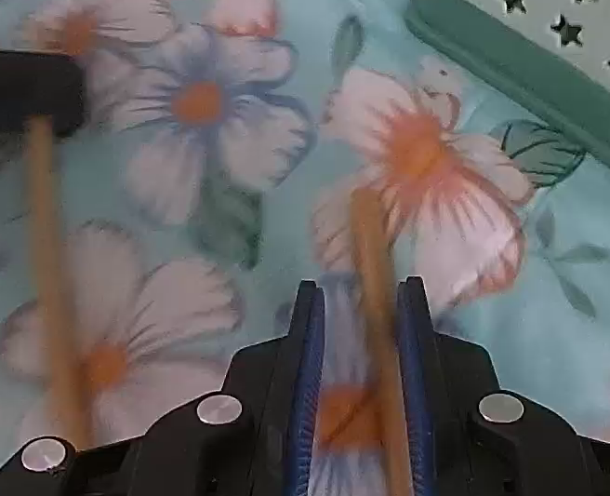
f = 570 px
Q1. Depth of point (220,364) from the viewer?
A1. 4.9 in.

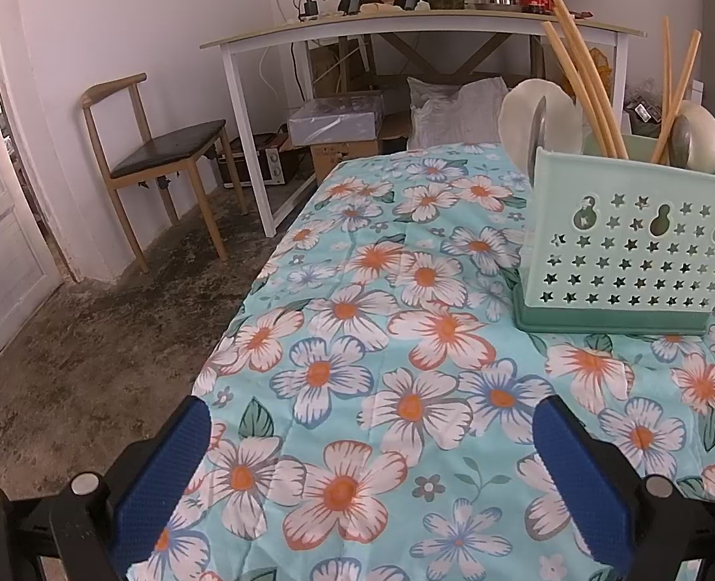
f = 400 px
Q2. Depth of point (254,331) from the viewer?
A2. 12.1 in.

